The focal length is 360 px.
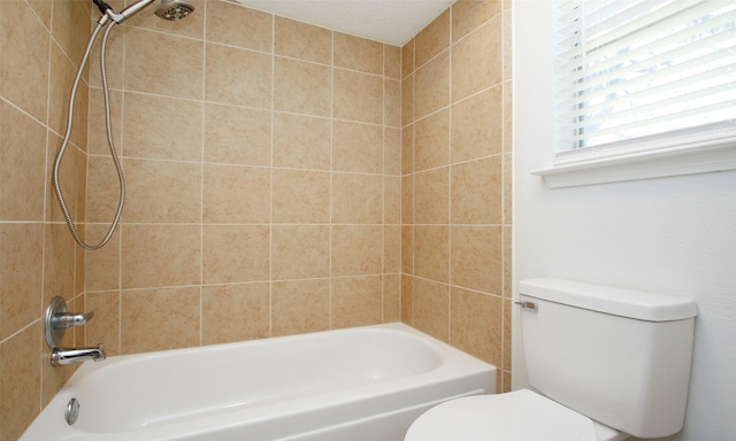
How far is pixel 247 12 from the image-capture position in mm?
1756

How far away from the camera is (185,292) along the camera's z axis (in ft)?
5.42

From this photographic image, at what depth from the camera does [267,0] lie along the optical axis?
67.0 inches

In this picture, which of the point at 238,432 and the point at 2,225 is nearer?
the point at 2,225

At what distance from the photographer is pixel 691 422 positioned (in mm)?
907

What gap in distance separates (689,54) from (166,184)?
1.89 meters

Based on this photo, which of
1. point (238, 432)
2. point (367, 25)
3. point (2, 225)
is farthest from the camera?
point (367, 25)

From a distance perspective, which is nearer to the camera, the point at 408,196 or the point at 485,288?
the point at 485,288

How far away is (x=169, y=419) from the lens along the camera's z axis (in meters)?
1.52

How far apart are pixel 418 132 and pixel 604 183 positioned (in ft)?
3.49

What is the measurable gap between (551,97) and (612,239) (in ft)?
1.76

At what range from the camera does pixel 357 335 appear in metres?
1.94

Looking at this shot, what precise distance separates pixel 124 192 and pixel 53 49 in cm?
55

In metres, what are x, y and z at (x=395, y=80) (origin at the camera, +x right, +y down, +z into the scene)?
(0.16, -0.83, 2.13)

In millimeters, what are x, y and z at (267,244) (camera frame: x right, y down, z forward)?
(-506, 119, 1798)

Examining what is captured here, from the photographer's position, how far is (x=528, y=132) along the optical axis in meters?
1.35

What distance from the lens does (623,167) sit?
1027mm

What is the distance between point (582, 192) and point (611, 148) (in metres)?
0.15

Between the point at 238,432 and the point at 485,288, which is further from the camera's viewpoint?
the point at 485,288

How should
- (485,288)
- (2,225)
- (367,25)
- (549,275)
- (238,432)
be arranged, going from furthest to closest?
(367,25)
(485,288)
(549,275)
(238,432)
(2,225)

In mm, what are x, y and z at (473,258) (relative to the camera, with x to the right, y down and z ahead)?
(461, 169, 1566)

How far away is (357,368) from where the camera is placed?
1907 mm

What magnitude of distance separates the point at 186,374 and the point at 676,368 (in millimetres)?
1751
